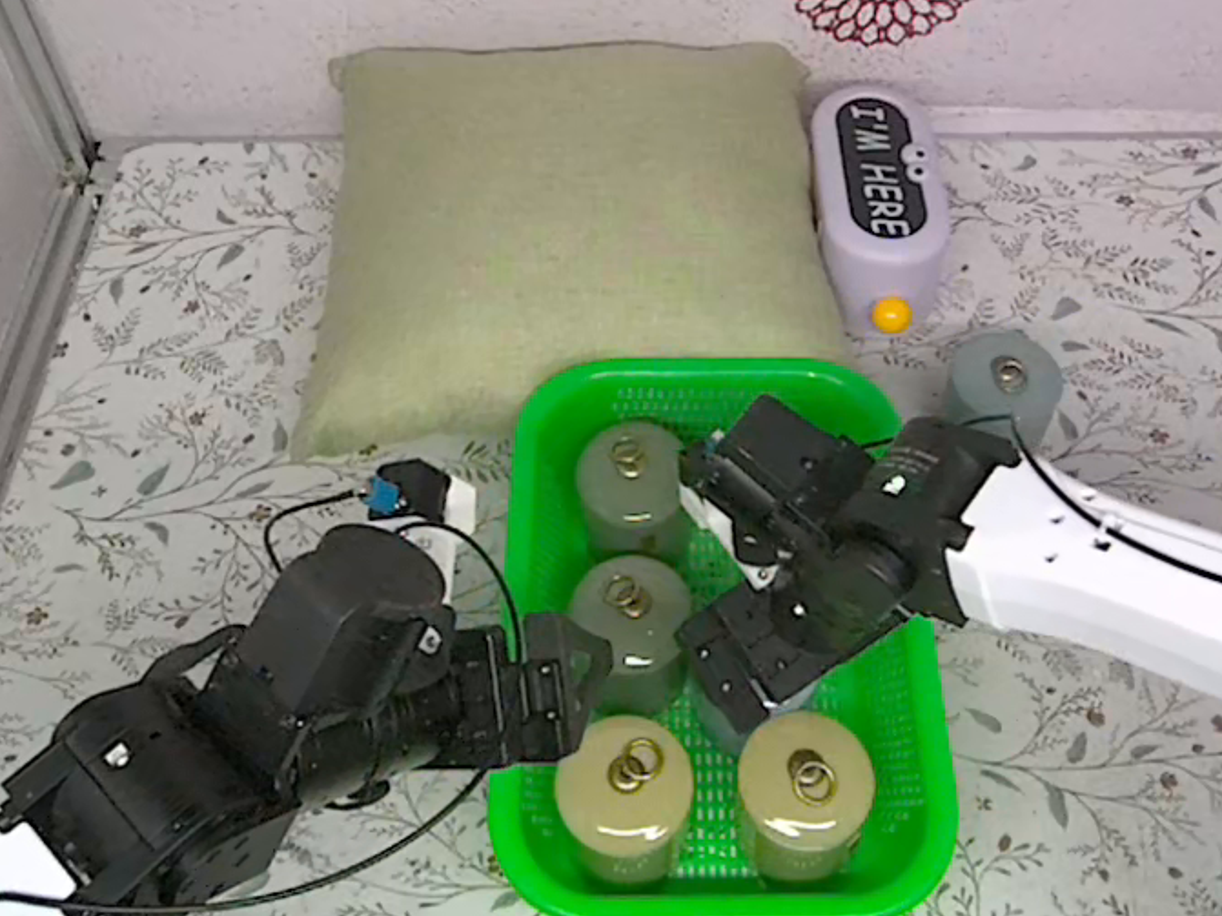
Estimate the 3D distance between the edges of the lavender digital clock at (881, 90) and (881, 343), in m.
0.220
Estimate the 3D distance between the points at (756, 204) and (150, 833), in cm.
65.9
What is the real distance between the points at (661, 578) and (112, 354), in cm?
51.4
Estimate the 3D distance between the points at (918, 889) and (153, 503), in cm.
60.8
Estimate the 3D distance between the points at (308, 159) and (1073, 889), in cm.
84.9
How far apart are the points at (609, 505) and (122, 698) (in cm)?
43.4
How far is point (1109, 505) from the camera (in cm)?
55.5
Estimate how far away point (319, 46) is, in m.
1.202
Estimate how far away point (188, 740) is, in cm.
52.3
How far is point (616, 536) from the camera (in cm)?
92.0
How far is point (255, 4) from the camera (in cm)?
116.9
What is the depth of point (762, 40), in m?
1.214
